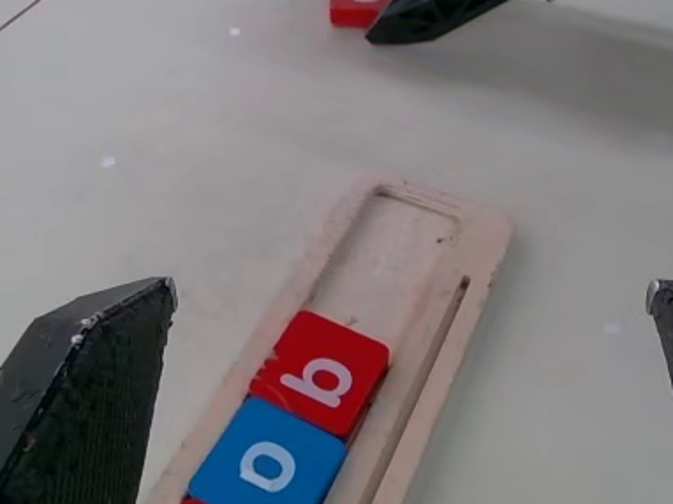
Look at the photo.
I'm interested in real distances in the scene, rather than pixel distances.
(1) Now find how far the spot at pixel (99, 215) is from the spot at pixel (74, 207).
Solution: 10 mm
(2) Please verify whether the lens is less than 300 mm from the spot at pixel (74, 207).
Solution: Yep
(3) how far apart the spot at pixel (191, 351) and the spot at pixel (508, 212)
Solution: 118 mm
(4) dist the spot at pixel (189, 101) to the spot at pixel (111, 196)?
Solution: 56 mm
